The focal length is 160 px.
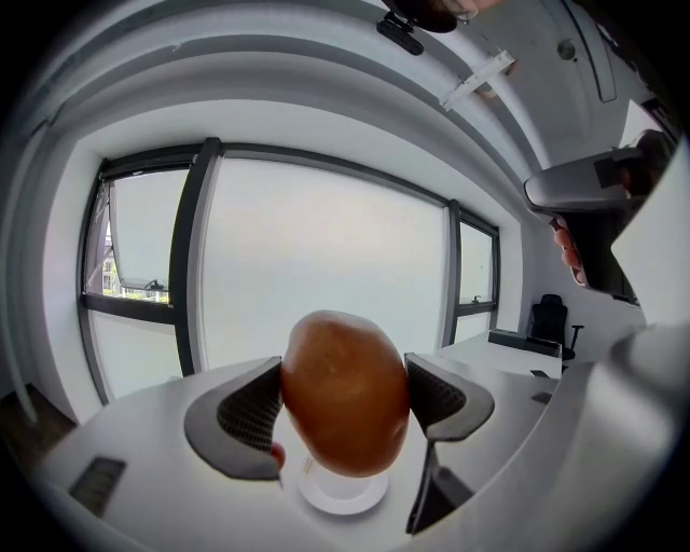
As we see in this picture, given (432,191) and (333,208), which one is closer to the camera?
(333,208)

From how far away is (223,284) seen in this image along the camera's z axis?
0.656 metres

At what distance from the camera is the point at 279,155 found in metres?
0.678

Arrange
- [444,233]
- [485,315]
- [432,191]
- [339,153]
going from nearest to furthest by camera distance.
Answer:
[339,153] → [432,191] → [444,233] → [485,315]

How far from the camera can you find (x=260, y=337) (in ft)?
2.362

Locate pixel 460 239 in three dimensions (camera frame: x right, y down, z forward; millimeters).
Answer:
(893, -278, 1085)

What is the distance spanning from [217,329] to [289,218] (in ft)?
2.136

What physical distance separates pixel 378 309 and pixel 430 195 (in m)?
0.870

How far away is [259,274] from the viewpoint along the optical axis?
716 millimetres

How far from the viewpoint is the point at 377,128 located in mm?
544

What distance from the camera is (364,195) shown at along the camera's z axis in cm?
90.0

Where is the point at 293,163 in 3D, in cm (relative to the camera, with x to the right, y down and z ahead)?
(-27.0, -59.7, 74.0)

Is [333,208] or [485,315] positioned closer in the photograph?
[333,208]

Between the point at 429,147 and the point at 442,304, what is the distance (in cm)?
107.0

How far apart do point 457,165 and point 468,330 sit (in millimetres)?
1366

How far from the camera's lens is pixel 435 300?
1128mm

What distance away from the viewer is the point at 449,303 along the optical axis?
3.647ft
